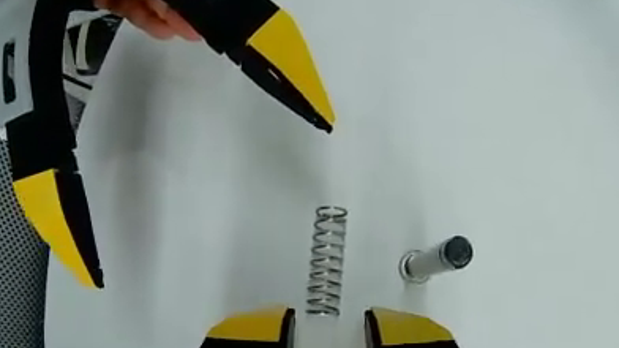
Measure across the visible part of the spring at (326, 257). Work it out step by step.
Real size ~ 5.5 cm
Edges: (322, 315), (331, 206)
Size in pixels = sqrt((331 - 322)**2 + (315 - 206)**2) = 109 px
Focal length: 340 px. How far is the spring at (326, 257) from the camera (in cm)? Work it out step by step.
Distance from the camera = focal length * real size / size in pixels = 340 * 5.5 / 109 = 17.2 cm
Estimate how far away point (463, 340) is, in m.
0.14
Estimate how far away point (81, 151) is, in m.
0.19
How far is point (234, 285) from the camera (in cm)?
15.6
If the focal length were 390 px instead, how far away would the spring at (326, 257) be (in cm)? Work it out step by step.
Distance from the camera = focal length * real size / size in pixels = 390 * 5.5 / 109 = 19.7 cm
